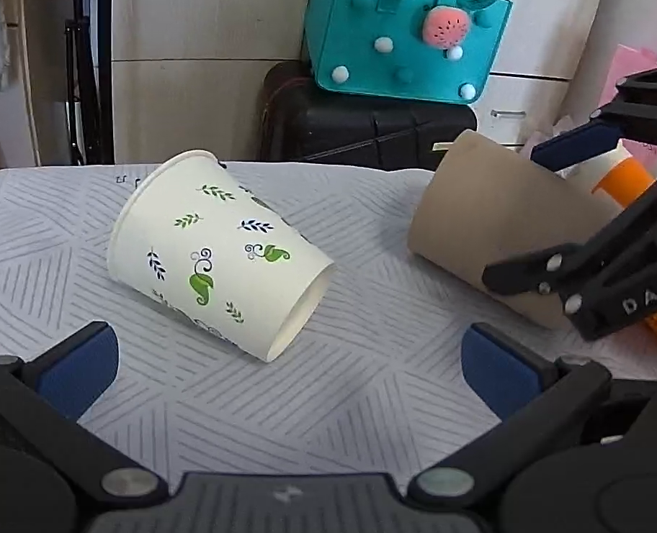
> Estimate how far from the lens the tan cup at <485, 218> is.
25.4 cm
> What distance separates the table at <349, 405> from the camera?
22.6 cm
> i need the depth for pixel <220, 394>
21.8 cm
> Is pixel <122, 260> further back in the scene than the black case at <364, 124>?
No
> Depth of the teal bag at <403, 39> from the viewer?
72.9 cm
> How much distance separates the camera from pixel <340, 347>?
24.7 cm
> If I'm looking through this camera, how far away is pixel <39, 242>?
24.9 cm
> What's farther from the viewpoint: pixel <274, 174> or pixel <37, 206>?
Pixel <274, 174>
